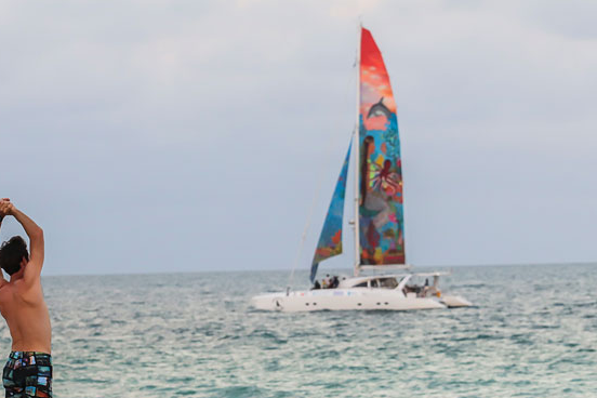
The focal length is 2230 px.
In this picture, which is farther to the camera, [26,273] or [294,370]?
[294,370]

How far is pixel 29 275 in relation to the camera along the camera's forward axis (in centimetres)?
1663

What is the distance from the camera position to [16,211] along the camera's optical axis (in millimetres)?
16612

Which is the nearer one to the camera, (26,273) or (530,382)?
(26,273)

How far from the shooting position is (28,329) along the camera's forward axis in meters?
16.5

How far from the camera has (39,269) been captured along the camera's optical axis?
1673 centimetres

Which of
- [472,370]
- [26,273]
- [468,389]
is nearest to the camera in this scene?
[26,273]

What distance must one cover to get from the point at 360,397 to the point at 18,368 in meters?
35.7

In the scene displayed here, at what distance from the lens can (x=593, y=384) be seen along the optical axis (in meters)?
55.7

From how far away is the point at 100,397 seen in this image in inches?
2106

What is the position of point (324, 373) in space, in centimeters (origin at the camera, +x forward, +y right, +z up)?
(6338, 76, -498)

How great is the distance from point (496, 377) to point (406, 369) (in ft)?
19.9

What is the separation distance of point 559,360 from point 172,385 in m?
15.1

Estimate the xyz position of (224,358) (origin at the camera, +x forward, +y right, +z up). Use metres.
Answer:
(74.32, -2.48, -5.33)

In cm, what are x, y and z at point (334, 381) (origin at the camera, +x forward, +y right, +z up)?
(5954, 97, -488)

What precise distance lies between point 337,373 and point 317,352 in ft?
50.9

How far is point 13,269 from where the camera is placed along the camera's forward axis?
55.4 ft

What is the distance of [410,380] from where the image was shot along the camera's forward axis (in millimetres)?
59464

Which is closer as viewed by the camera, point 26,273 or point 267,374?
point 26,273

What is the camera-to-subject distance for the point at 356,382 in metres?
58.8

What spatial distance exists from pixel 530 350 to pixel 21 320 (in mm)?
60952

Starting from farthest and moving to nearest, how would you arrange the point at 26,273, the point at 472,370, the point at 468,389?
the point at 472,370 > the point at 468,389 > the point at 26,273

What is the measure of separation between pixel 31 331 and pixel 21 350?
18 centimetres
